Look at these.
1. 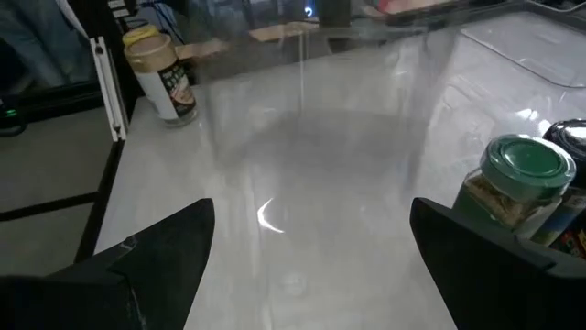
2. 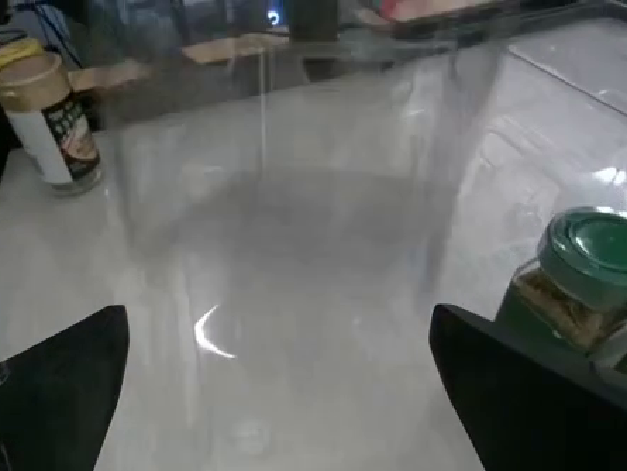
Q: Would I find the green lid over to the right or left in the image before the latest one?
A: right
